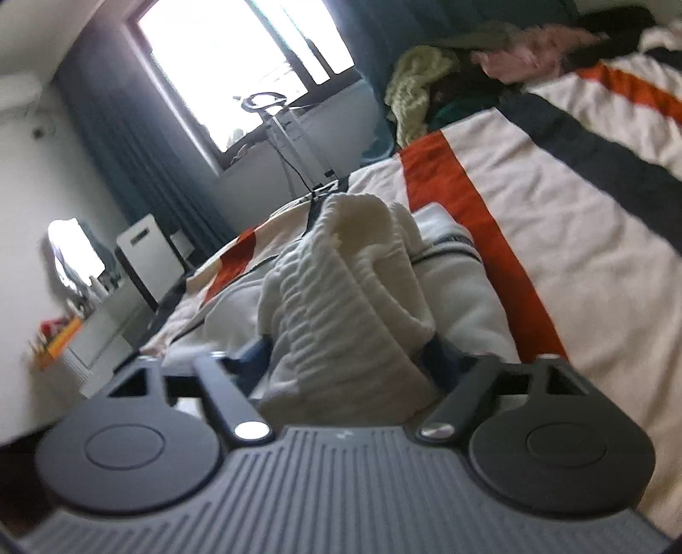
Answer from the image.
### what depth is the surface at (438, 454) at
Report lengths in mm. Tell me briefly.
I'd say 49 mm.

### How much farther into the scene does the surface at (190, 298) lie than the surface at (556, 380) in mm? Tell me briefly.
Just about 519 mm.

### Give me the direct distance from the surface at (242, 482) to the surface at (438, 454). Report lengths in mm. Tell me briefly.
Estimated: 35 mm.

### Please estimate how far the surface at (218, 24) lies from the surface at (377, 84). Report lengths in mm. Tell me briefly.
Best guess: 1096 mm.

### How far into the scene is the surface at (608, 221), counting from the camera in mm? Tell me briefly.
Close to 189 mm.

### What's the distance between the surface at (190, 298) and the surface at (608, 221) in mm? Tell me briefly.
They're about 672 mm apart.

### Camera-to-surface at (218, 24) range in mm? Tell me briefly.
1395 mm or so.

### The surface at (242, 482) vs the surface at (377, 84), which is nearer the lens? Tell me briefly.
That would be the surface at (242, 482).

